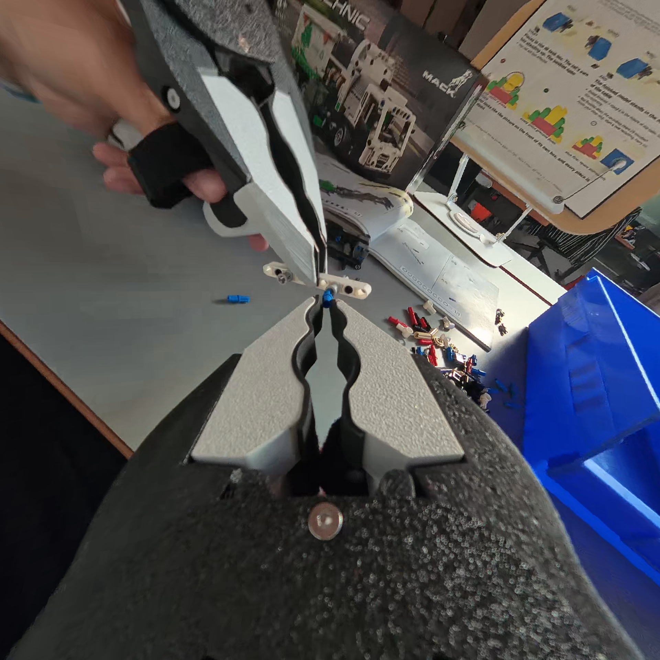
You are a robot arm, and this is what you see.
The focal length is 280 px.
Operator: Which one is less deep in the scene, the point at [547, 262] or the white beam at [351, 288]? Tell me briefly.
Robot: That's the white beam at [351, 288].
Operator: Kindly provide the distance between the white beam at [351, 288] and the point at [102, 347]. Answer in centimetres. Tell me briefly.
Robot: roughly 14.2 cm
Operator: Check whether the distance from the camera to the point at [327, 653] is below 2 cm.
Robot: no
Operator: Am I right that the point at [75, 181] is closer to the camera than the point at [349, 3], or not?
Robot: yes
Operator: How long would a straight line from the point at [380, 314] to the point at [547, 262] be? Answer in centimetres. Tell me briefly.
Robot: Roughly 459.8 cm.
Operator: The point at [102, 347] and the point at [380, 314]: which one is nearer to the camera? Tell me briefly.
Robot: Pretty sure it's the point at [102, 347].
Operator: What's the depth of the point at [361, 88] in this frame? Answer in centimetres. Tell me briefly.
Robot: 43.3 cm, roughly.
